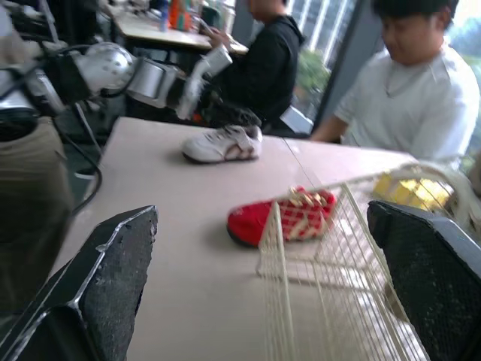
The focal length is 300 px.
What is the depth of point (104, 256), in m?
0.066
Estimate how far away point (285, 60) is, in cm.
103.2
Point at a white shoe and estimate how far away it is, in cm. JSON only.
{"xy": [229, 143], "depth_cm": 54.7}
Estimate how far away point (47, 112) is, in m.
0.353
